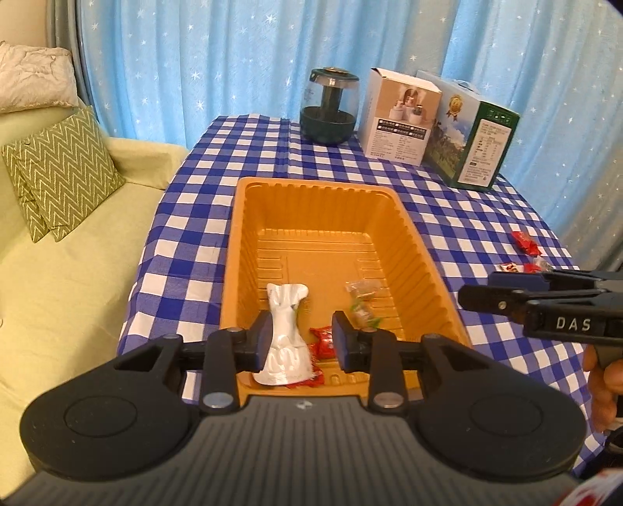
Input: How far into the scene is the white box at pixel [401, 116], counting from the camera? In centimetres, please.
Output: 53.5 cm.
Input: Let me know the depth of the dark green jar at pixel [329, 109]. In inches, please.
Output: 22.9 in.
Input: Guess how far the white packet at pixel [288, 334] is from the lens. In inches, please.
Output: 10.0 in.
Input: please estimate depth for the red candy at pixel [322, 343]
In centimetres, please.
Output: 26.7 cm.
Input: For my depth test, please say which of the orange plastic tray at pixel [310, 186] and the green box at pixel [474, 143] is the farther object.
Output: The green box.
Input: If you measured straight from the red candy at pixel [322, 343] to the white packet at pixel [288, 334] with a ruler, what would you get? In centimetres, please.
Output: 3.7 cm.
